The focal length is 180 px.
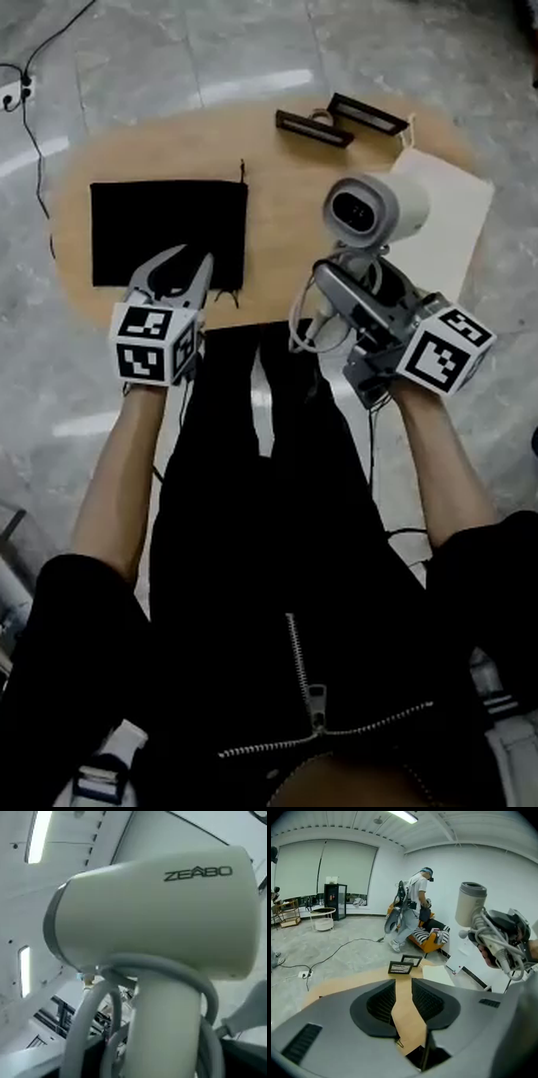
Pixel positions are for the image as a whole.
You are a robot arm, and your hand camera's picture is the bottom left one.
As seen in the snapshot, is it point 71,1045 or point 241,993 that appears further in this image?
point 241,993

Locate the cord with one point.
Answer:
(206,1007)

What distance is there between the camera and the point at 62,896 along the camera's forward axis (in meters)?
0.11

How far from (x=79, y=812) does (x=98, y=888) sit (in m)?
2.26

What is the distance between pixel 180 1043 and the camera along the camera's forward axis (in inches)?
2.80

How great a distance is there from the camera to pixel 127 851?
3.01m

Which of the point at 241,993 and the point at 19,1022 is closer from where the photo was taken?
the point at 241,993

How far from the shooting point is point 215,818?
6.972 feet

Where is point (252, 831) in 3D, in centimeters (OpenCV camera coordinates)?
(163.0, -165.7, 196.3)

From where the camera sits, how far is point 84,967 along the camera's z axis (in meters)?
0.11

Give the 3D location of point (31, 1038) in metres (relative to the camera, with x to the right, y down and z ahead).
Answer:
(-4.388, 3.831, 6.534)

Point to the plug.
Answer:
[266,1002]

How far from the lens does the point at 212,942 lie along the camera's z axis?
0.246ft

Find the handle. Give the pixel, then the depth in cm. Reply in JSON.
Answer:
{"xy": [148, 1044], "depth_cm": 7.3}

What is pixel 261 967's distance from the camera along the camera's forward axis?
1.37 meters

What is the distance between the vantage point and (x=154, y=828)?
2663 mm

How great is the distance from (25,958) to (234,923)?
2.85 meters

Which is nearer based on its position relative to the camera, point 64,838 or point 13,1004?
point 64,838

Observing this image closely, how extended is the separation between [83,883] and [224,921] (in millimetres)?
83

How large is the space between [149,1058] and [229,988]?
2006 millimetres
